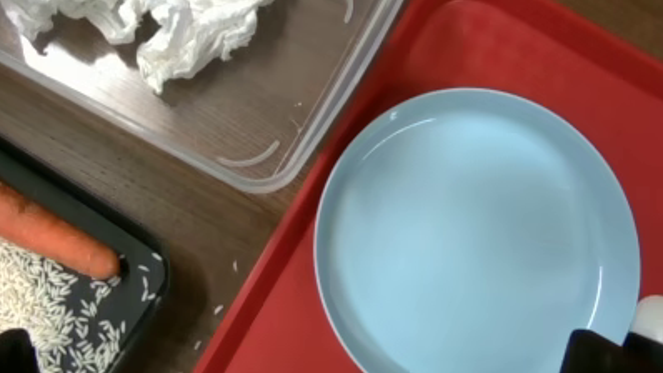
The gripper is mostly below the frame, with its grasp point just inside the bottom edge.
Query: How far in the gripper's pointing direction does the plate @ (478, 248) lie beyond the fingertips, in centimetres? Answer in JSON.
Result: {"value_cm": 19.4}
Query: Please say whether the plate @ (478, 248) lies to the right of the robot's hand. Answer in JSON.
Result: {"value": true}
